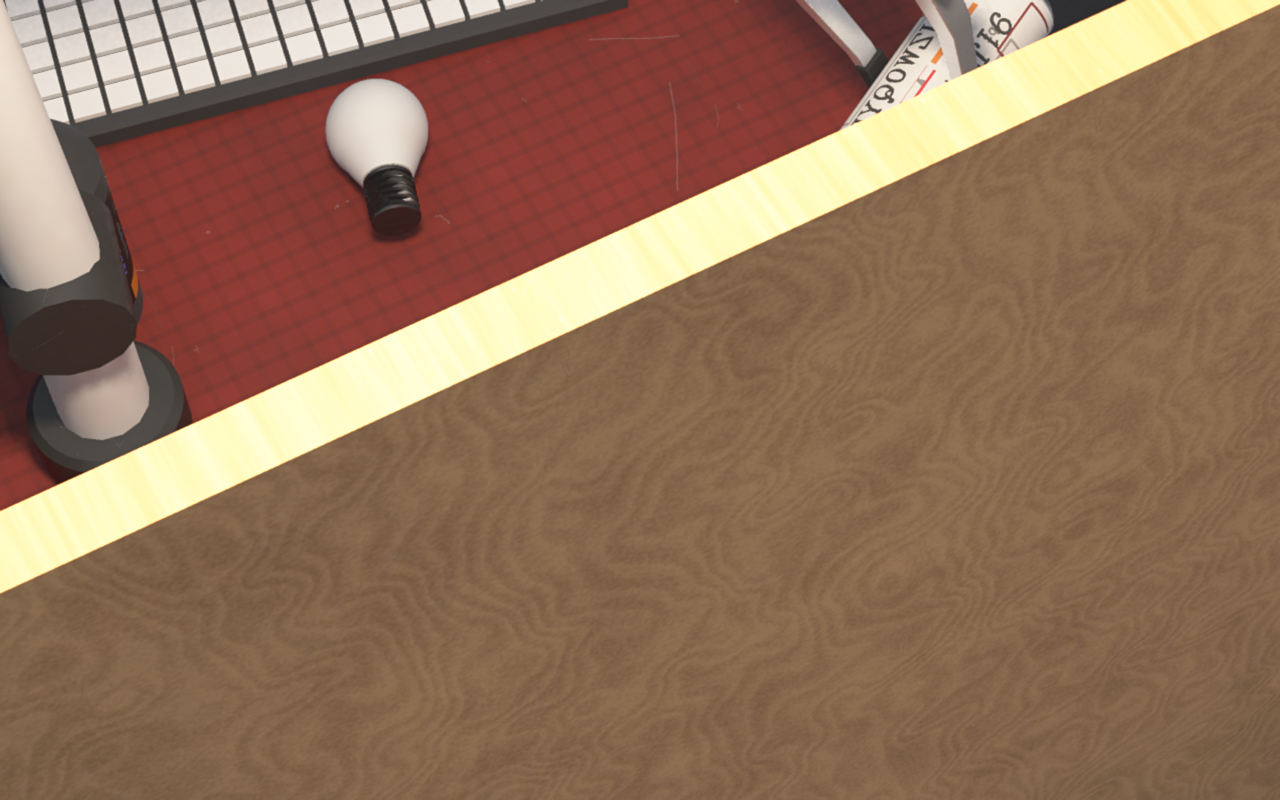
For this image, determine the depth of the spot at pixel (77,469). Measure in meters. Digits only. 1.28
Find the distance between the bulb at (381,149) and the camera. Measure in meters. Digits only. 1.36
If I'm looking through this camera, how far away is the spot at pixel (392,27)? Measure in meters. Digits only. 1.44
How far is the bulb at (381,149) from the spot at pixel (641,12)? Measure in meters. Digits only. 0.18
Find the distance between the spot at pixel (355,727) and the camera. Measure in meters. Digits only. 0.78
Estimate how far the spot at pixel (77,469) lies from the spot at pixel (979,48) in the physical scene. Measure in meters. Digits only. 0.46
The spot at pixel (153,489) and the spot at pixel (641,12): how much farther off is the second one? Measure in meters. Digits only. 0.81
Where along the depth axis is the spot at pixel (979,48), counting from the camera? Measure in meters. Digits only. 1.27
